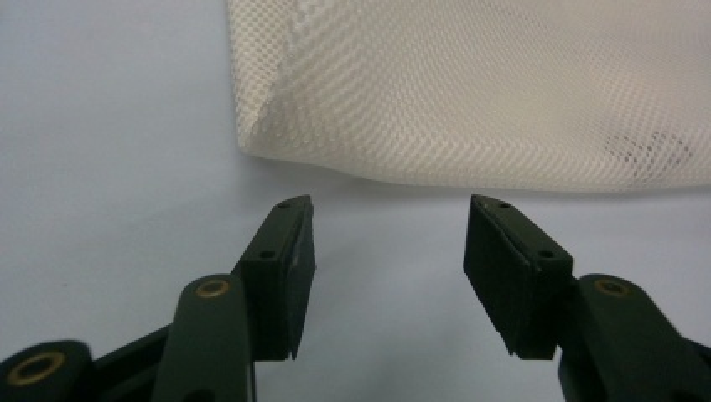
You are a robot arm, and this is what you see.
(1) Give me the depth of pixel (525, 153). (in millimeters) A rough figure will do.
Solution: 174 millimetres.
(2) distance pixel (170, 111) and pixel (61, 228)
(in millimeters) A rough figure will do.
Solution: 59 millimetres.
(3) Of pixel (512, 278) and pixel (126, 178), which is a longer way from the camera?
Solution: Pixel (126, 178).
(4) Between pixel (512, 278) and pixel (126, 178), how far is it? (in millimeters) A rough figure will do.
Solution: 137 millimetres.
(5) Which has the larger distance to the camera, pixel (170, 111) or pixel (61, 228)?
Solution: Pixel (170, 111).
